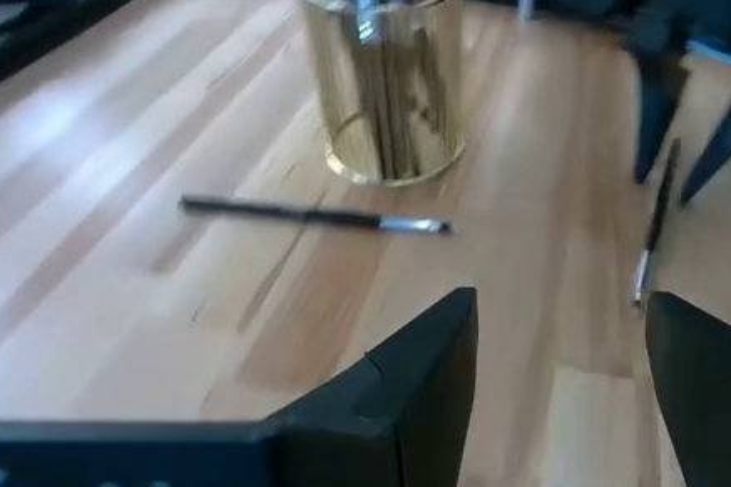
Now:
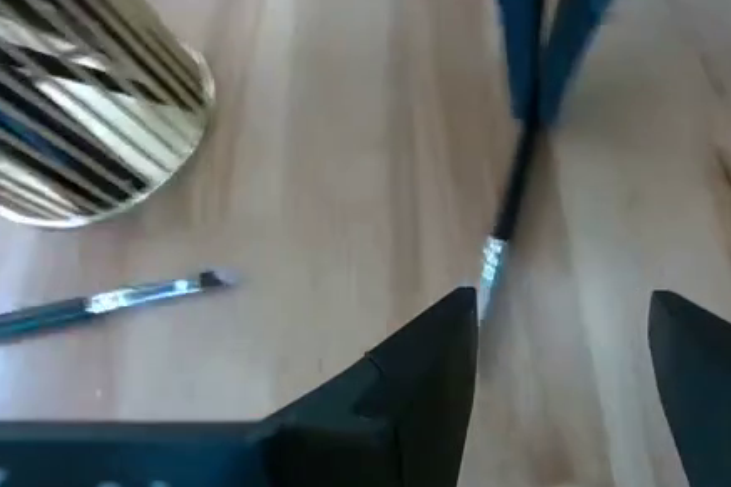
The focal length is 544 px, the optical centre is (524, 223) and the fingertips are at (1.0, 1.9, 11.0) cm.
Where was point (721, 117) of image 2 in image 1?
out of view
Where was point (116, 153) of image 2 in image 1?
[418, 153]
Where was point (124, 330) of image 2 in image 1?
[389, 241]
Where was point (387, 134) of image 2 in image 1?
[551, 191]
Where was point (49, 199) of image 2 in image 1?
[371, 166]
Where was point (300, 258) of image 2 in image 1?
[495, 235]
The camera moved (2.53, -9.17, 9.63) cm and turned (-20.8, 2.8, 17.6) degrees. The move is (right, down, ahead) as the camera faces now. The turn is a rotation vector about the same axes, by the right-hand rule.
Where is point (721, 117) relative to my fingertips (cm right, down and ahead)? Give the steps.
Same point in image 1: out of view, so can't triangulate
Depth by eye ≈ 16.2 cm
Right of the camera = (x - centre x) · depth / focal length = (721 - 524) · 16.2 / 544 = 5.9 cm
Down from the camera = (y - centre y) · depth / focal length = (117 - 223) · 16.2 / 544 = -3.2 cm
From the fingertips = (right, down, depth) - fingertips = (5.9, -3.2, 16.2) - (1.0, 1.9, 11.0) = (4.9, -5.1, 5.2) cm
Between the fingers? no
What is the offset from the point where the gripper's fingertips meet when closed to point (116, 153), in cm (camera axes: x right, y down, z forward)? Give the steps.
Same point in image 1: (418, 153)
Lens distortion: small
Without the rotation = (418, 153) rotated by (20.8, -2.8, -17.6) degrees = (326, -20)
Shift in x = 326 - 116 = 210 px
Pixels from centre = 326 - 524 = -198 px
Depth = (focal length · move right - pixels from centre · move ahead) / shift = (544 · 2.53 - (-198) · 9.63) / 210 = (1376.32 - (-1906.74)) / 210 = 3283.06 / 210 = 15.6 cm
Right of the camera = (x - centre x) · depth / focal length = (116 - 524) · 15.6 / 544 = -11.7 cm
Down from the camera = (y - centre y) · depth / focal length = (153 - 223) · 15.6 / 544 = -2.0 cm
From the fingertips = (right, down, depth) - fingertips = (-11.7, -2.0, 15.6) - (1.0, 1.9, 11.0) = (-12.7, -3.9, 4.6) cm
Between the fingers? no
